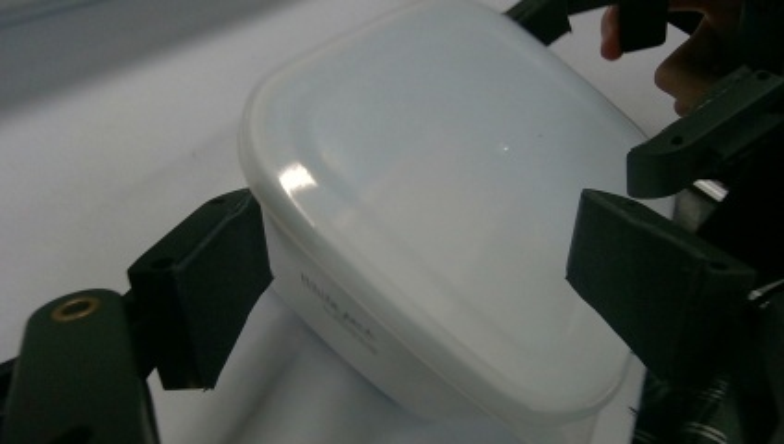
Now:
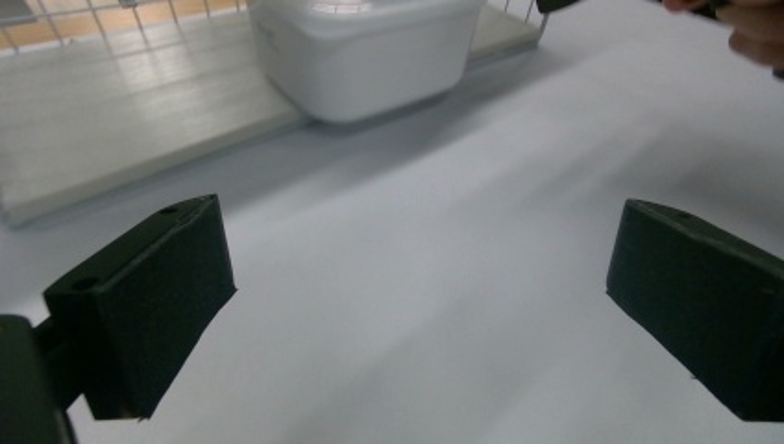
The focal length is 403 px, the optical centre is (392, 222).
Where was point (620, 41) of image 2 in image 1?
out of view
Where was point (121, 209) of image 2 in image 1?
out of view
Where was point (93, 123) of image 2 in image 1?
out of view
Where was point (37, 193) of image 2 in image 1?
out of view
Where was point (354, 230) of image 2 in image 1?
[16, 237]
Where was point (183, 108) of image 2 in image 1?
out of view
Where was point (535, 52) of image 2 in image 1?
out of view
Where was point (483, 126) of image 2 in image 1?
[250, 55]
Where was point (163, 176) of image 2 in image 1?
out of view
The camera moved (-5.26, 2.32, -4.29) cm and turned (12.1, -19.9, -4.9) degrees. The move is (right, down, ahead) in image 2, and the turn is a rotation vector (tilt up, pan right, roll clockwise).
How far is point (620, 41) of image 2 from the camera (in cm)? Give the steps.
Match in image 1: out of view, so can't triangulate
Depth by eye ≈ 38.9 cm
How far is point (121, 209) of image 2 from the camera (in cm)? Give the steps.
Match in image 1: out of view, so can't triangulate
Depth by eye ≈ 19.7 cm
